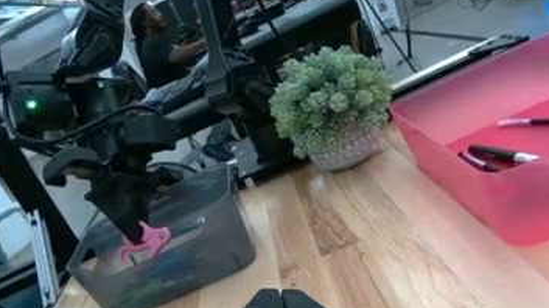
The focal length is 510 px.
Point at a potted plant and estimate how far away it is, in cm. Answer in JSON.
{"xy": [332, 97], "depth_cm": 56.5}
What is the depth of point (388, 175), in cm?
57.7
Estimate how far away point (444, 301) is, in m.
0.357
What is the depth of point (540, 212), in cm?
35.0
